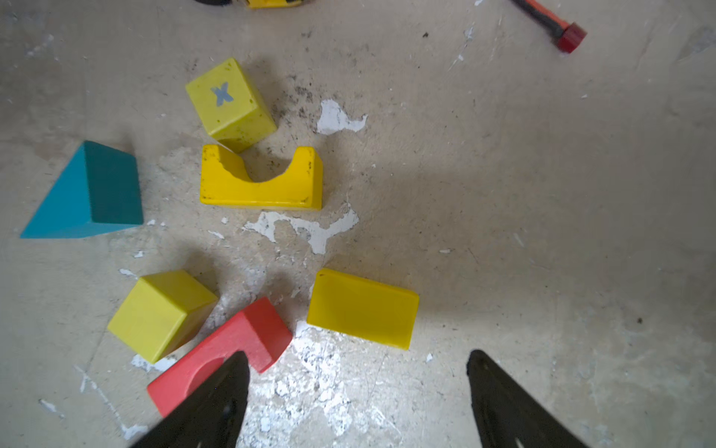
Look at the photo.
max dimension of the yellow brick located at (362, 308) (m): 0.058
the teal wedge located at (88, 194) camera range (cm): 12.7
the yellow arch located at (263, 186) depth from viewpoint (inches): 5.0
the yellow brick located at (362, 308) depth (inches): 5.4
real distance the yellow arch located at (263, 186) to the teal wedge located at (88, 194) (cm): 8.9
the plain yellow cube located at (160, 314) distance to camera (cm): 12.4
